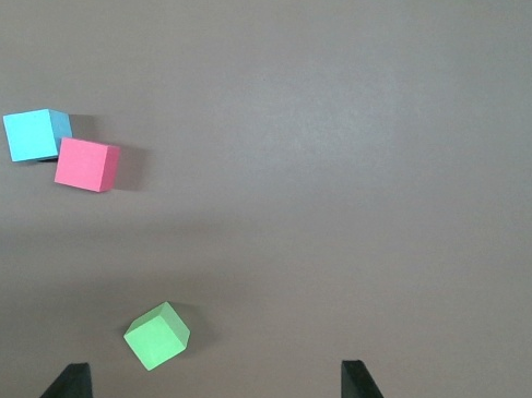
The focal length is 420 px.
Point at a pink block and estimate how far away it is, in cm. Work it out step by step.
Location: (86, 165)
Edges: (57, 160), (116, 170)
Span in pixels = √((116 - 57)² + (170 - 160)²) = 60 px
Actual span ≈ 7.3 cm
Depth = focal length × actual span / span in pixels = 420 × 7.3 / 60 = 51.1 cm
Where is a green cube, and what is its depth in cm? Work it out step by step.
Location: (157, 336)
Edges: (134, 352), (180, 320)
Span in pixels = √((180 - 134)² + (352 - 320)²) = 56 px
Actual span ≈ 7.4 cm
Depth = focal length × actual span / span in pixels = 420 × 7.4 / 56 = 55.5 cm
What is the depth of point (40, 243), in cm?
60.6
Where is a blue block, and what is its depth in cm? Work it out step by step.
Location: (36, 132)
Edges: (7, 140), (71, 129)
Span in pixels = √((71 - 7)² + (140 - 129)²) = 65 px
Actual span ≈ 7.9 cm
Depth = focal length × actual span / span in pixels = 420 × 7.9 / 65 = 51.0 cm
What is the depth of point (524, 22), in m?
0.575
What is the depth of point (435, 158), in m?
0.597
